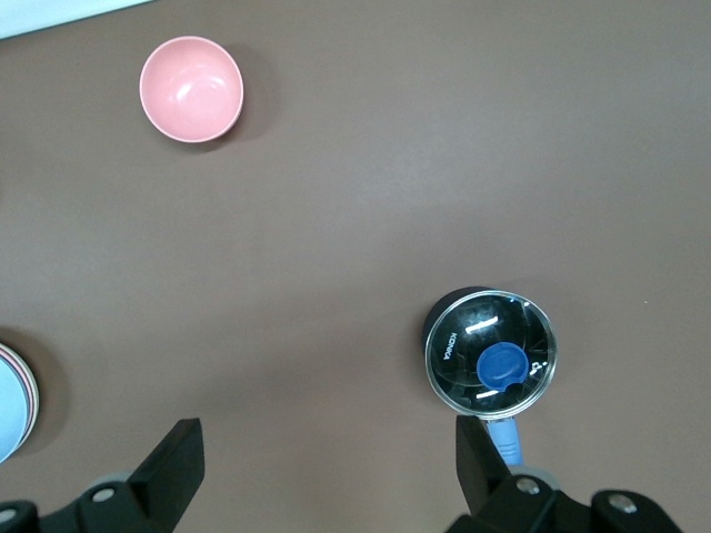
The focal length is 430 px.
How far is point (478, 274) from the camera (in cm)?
62.7
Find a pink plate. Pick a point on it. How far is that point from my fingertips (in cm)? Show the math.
Where the fingertips would meet: pixel (330, 424), depth ≈ 16.4 cm
Pink plate: pixel (191, 89), depth ≈ 59.9 cm
Forward = object depth - fingertip depth = 59.9 - 16.4 = 43.5 cm
Right of the fingertips ≈ -22.3 cm
Down from the fingertips ≈ -31.1 cm
Distance = √(forward² + right² + down²) = √(43.5² + (-22.3)² + (-31.1)²) = 57.9 cm
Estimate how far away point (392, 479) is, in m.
0.66
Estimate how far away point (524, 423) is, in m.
0.65
